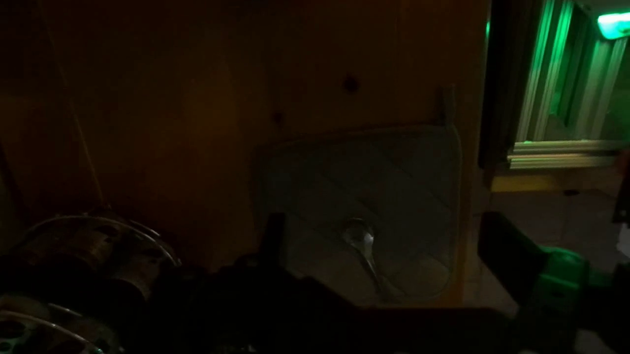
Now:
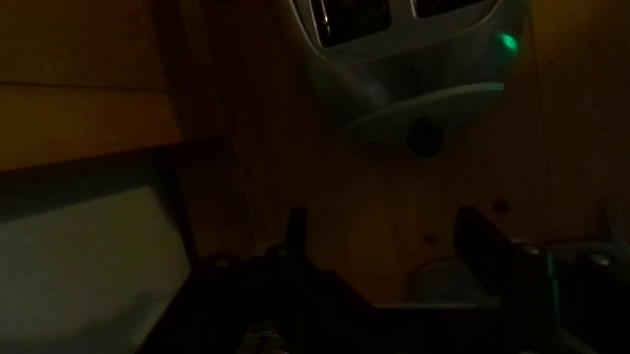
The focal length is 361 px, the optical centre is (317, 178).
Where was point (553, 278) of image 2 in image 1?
on the gripper
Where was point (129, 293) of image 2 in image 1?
out of view
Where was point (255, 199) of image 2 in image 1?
[68, 55]
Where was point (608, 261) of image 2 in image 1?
on the gripper
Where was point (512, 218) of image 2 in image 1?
[359, 98]
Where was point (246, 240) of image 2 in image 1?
[61, 108]
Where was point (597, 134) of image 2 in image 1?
[445, 13]
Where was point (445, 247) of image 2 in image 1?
[293, 126]
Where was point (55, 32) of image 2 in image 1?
out of view
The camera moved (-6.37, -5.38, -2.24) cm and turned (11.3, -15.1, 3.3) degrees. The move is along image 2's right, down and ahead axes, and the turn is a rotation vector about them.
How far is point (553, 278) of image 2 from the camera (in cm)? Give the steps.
Same point in image 1: it moves with the camera, so can't triangulate
Estimated depth ≈ 10.2 cm
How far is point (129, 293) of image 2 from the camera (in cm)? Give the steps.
Same point in image 1: out of view, so can't triangulate
Estimated depth ≈ 39.4 cm
